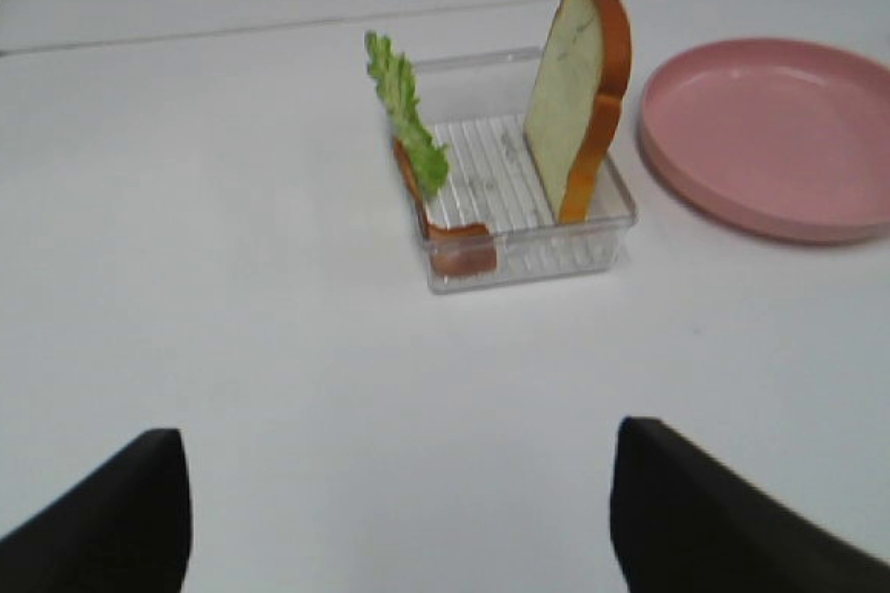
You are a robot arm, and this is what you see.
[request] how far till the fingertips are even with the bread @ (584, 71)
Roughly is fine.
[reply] 37 centimeters
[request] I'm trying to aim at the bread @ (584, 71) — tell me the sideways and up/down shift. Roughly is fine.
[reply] 12 centimeters to the right, 3 centimeters up
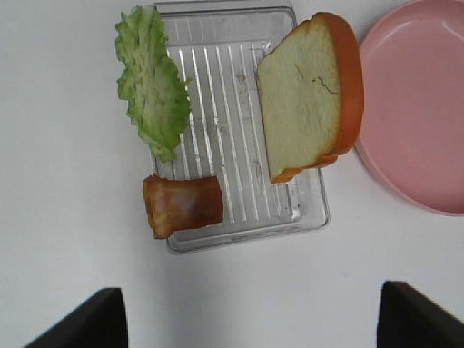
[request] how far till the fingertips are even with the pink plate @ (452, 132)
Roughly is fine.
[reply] 34 centimeters
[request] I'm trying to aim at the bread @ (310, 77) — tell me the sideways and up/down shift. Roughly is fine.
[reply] 5 centimeters to the right, 4 centimeters up
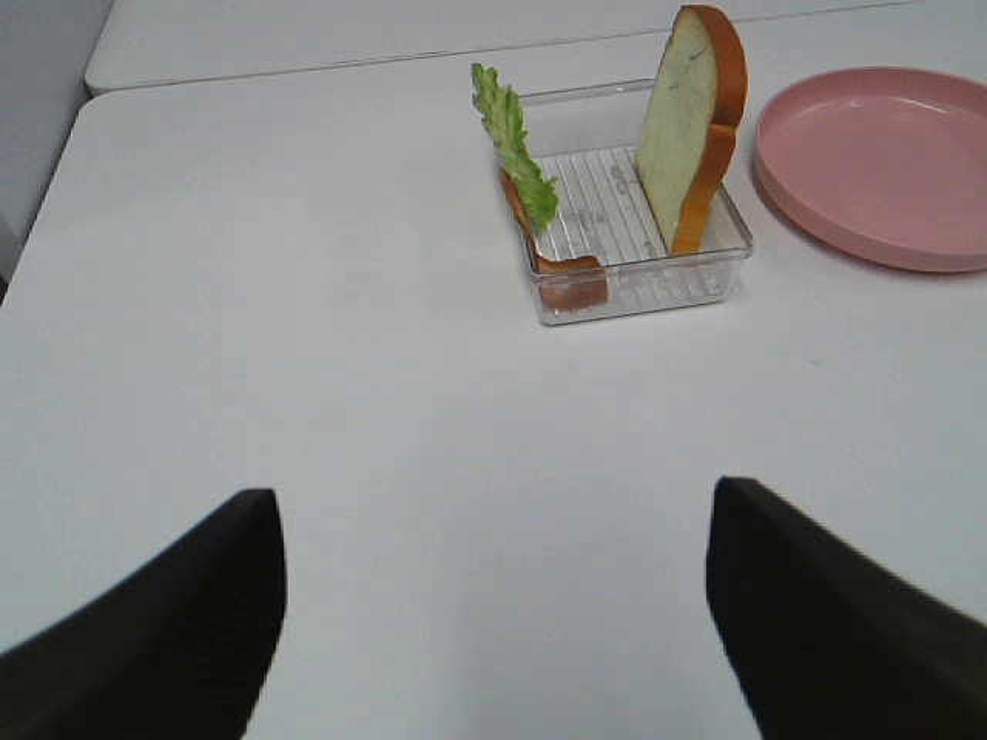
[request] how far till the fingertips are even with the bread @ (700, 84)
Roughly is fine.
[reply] 37 centimeters
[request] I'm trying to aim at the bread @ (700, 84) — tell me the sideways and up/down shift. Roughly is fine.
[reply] 13 centimeters to the right, 5 centimeters up
